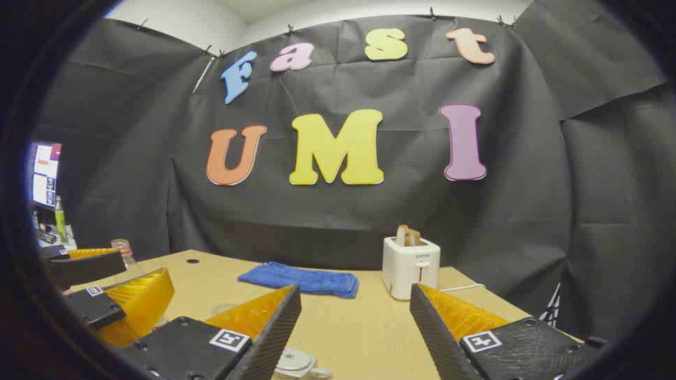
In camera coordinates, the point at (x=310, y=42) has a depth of 896 mm.
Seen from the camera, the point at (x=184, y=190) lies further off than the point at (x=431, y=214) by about 246 mm.
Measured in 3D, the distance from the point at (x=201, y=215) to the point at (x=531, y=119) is 1464 mm.
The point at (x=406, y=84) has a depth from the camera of 739 mm.
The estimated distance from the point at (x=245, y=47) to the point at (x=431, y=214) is 1484 mm.
